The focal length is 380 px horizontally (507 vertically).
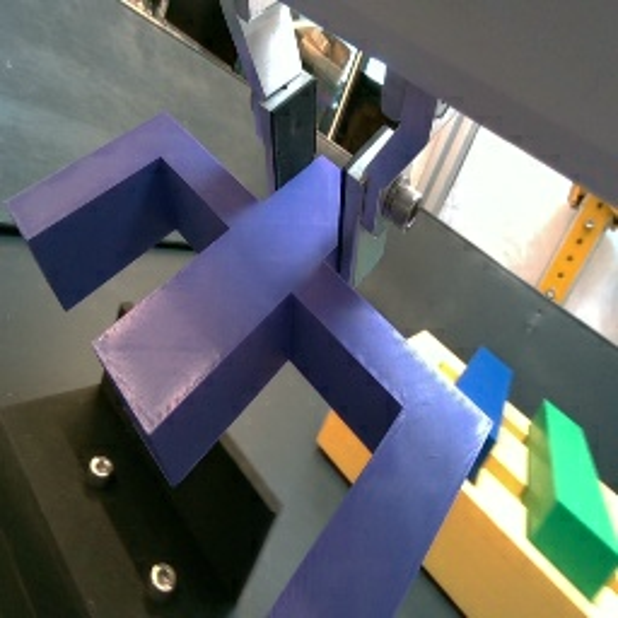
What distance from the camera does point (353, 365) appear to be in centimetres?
11.0

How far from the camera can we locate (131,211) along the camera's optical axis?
0.488 feet

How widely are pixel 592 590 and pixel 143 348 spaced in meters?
0.258

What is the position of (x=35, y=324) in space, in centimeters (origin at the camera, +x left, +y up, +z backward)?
(16.8, -0.8, -23.4)

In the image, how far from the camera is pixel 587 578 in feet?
0.694

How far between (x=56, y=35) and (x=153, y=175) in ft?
0.924

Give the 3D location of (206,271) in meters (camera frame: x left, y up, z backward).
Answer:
(0.031, 0.009, -0.120)

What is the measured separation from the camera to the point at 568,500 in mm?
223

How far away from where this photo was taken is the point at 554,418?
0.348 metres

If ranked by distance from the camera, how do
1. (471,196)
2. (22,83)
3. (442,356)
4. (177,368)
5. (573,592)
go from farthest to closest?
(471,196)
(442,356)
(22,83)
(573,592)
(177,368)

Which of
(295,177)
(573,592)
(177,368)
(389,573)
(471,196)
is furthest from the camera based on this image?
(471,196)

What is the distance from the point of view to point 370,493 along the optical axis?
9.1cm

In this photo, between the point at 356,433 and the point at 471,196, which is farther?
the point at 471,196

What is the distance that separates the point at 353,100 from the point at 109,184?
2.584 metres

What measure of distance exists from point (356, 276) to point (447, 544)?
172mm

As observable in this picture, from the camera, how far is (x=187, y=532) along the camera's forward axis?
0.178m

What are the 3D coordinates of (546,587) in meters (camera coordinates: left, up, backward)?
(-0.138, -0.118, -0.210)

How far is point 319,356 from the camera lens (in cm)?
12.1

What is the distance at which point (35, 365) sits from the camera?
0.695 feet

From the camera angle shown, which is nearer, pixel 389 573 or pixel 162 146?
pixel 389 573

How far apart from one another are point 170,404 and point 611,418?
527 millimetres

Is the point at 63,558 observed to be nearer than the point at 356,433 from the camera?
No

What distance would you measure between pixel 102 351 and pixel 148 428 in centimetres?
2.3
